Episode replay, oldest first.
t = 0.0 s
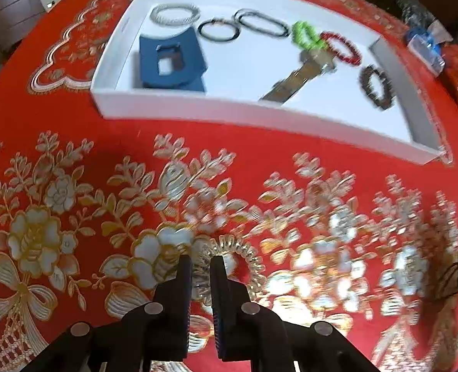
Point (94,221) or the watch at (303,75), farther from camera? watch at (303,75)
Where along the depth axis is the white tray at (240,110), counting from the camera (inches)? 6.2
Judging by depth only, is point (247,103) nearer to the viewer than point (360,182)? yes
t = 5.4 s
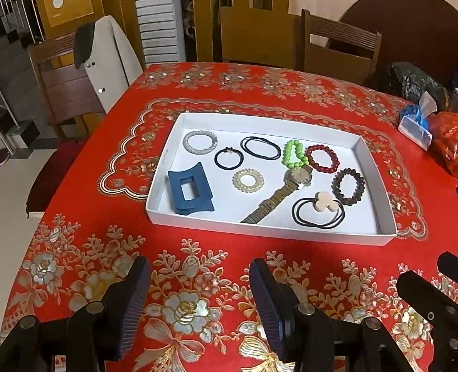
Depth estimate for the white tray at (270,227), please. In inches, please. 10.4
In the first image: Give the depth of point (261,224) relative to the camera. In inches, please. 6.0
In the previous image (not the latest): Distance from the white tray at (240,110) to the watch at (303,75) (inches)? 3.9
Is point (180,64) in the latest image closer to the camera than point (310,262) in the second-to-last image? no
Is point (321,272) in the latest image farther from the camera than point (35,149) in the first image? yes
